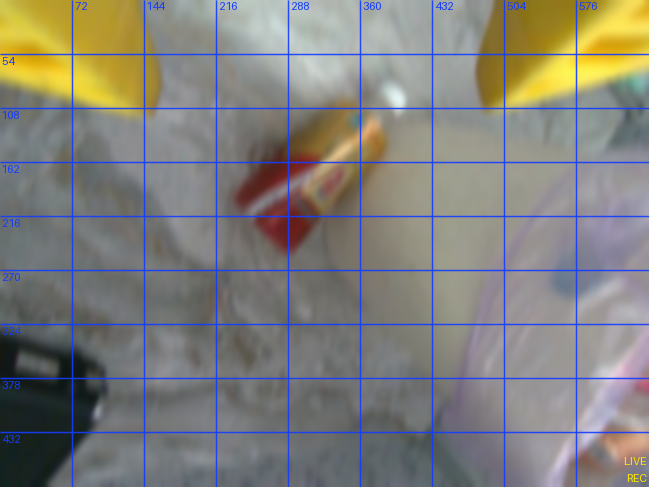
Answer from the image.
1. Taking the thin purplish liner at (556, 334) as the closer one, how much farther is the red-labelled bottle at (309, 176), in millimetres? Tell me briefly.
Roughly 131 millimetres.
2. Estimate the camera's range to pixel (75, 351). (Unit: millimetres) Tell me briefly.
That's 352 millimetres.
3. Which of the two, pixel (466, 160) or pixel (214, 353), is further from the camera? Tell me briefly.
That would be pixel (214, 353).
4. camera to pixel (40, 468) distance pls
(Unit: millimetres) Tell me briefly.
Roughly 328 millimetres.
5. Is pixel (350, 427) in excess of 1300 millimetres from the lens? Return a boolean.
false
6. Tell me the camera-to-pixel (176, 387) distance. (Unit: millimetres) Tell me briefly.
Approximately 445 millimetres.
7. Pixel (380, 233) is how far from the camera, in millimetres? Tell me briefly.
About 336 millimetres.
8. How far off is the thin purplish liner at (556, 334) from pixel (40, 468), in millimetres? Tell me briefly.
The distance is about 404 millimetres.
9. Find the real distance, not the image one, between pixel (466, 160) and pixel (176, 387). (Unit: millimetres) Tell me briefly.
Somewhere around 385 millimetres.
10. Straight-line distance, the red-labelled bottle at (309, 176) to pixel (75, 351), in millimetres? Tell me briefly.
Around 260 millimetres, point to point.
